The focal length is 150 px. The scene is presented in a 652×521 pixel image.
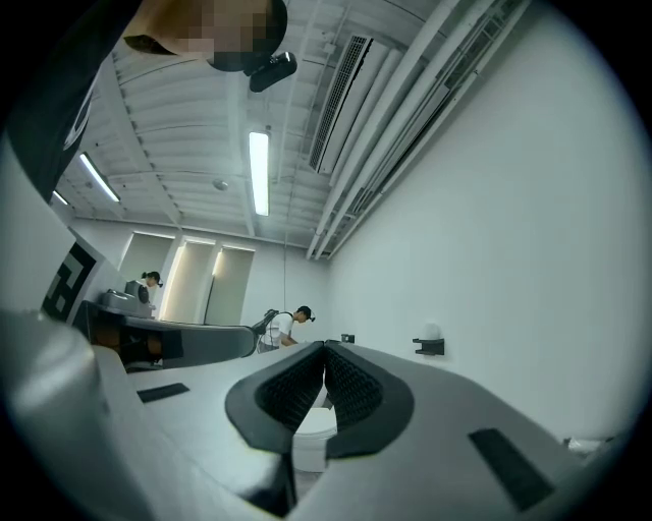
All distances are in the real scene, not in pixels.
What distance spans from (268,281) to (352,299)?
179.9cm

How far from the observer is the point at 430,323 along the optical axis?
2.813ft

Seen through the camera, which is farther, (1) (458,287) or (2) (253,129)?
(2) (253,129)

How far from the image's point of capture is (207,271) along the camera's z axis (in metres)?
2.737

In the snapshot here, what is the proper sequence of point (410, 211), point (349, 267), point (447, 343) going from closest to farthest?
point (447, 343), point (410, 211), point (349, 267)

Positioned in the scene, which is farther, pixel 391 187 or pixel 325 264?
pixel 325 264

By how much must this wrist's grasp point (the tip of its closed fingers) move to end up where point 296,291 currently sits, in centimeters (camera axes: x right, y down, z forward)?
(-59.8, 59.3, 294.0)

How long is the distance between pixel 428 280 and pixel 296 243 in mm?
2695

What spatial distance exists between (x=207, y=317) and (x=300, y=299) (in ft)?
6.181

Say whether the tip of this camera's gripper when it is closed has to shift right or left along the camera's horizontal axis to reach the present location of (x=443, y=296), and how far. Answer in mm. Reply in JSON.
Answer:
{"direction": "right", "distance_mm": 731}

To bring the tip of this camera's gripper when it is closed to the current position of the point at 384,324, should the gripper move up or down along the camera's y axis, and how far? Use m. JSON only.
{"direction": "down", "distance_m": 0.546}

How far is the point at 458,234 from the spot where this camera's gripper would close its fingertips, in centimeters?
105.8

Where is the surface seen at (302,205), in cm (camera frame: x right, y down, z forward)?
(-41.5, -91.6, 247.5)

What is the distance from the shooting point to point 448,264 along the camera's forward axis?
811mm

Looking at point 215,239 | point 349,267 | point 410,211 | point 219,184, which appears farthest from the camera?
point 215,239

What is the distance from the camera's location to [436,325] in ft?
2.645

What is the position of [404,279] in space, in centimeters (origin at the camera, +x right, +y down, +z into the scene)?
(64.3, 16.2, 118.4)

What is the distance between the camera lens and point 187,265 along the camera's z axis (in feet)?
8.816

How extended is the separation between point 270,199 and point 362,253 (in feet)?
5.587

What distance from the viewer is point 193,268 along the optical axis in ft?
8.846

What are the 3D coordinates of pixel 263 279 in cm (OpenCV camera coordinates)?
(-128.5, 39.8, 297.2)

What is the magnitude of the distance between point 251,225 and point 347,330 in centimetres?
249.4

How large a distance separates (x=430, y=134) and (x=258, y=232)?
10.546 ft

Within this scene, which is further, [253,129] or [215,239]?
[215,239]

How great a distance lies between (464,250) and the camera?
0.718 m

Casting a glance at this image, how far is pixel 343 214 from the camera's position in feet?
6.651

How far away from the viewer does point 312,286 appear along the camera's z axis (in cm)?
317.2
